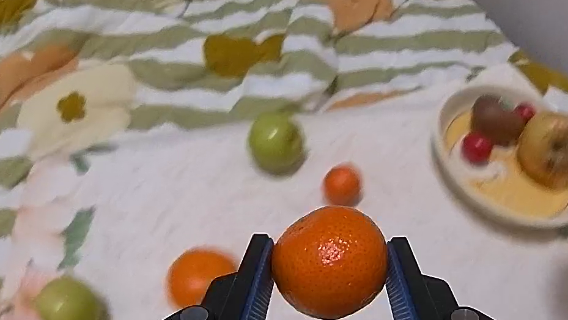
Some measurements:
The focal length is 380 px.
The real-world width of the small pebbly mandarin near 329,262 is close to 3.5 cm.
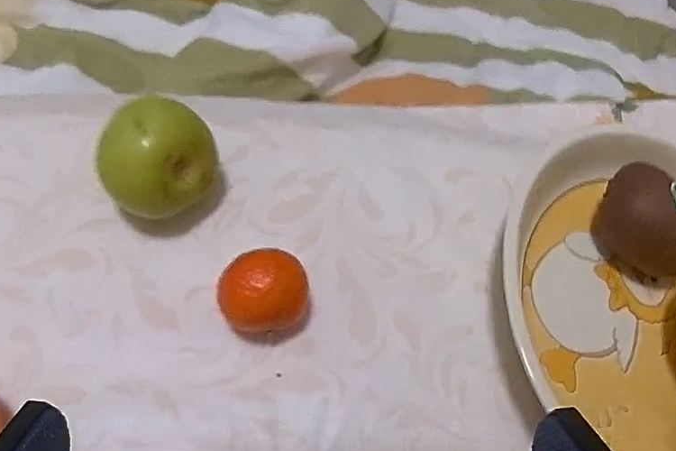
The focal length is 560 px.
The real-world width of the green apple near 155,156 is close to 5.1 cm.
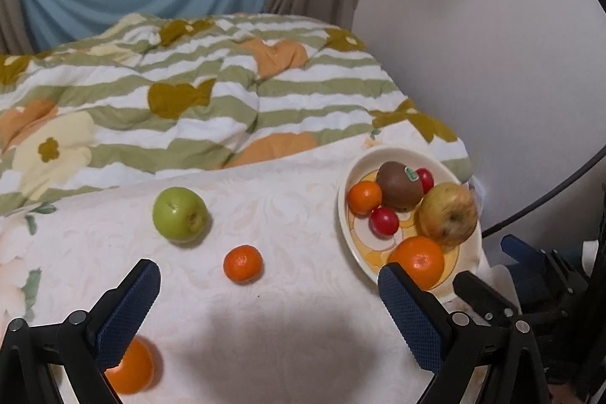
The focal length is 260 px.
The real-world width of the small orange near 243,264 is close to 3.5 cm.
